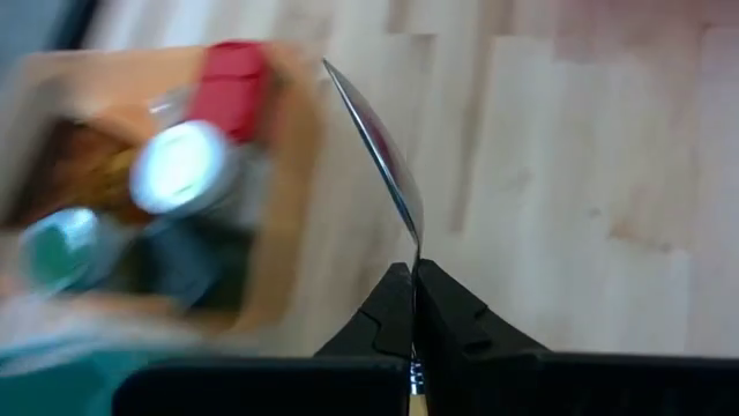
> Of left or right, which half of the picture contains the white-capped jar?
left
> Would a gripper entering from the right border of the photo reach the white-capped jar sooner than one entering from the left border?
no
